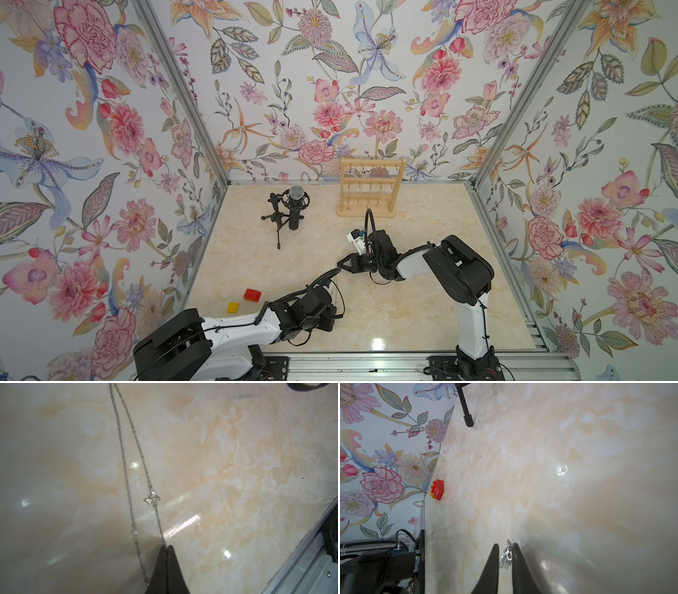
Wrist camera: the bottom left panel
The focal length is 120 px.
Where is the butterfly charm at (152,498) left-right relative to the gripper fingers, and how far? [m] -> 0.013 meters to the left.
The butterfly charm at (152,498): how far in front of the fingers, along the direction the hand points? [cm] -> Around 2.1 centimeters.
